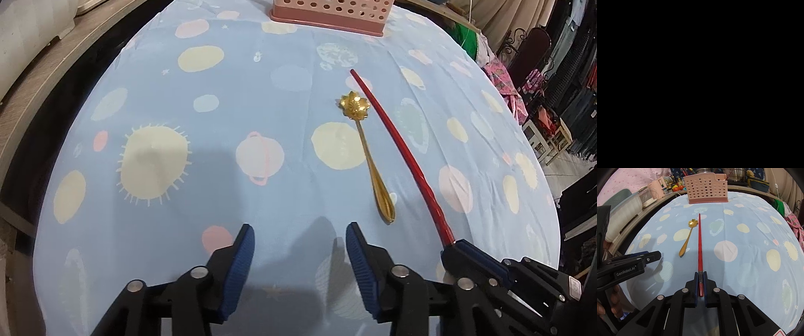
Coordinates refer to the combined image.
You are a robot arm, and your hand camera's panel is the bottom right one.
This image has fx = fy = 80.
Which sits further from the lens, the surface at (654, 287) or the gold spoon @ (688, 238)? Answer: The gold spoon @ (688, 238)
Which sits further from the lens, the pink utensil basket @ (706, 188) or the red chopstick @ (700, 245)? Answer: The pink utensil basket
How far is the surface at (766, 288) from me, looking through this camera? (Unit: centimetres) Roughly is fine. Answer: 9cm
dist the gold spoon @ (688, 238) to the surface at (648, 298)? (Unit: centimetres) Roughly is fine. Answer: 16cm
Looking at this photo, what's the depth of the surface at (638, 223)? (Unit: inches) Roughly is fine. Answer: 13in
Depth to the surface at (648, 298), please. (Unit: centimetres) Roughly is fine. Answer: 11cm
